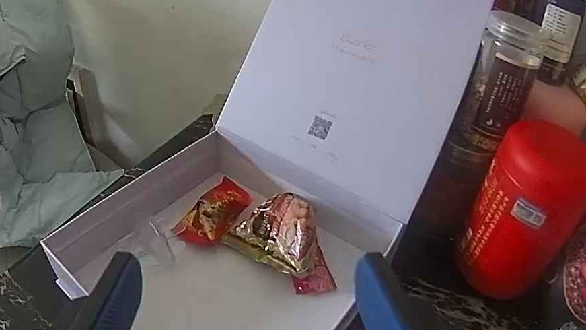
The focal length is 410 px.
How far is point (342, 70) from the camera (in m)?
0.386
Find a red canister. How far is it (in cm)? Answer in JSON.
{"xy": [540, 184], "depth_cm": 26.1}
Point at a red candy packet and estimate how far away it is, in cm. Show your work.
Location: (215, 211)
Edges: (188, 243), (239, 186)
Size in pixels = √((239 − 188)² + (243 − 186)²) = 76 px
Real size ≈ 7.8 cm
Depth = focal length × real size / size in pixels = 410 × 7.8 / 76 = 42.1 cm
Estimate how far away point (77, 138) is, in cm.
88.9
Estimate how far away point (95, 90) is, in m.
0.929
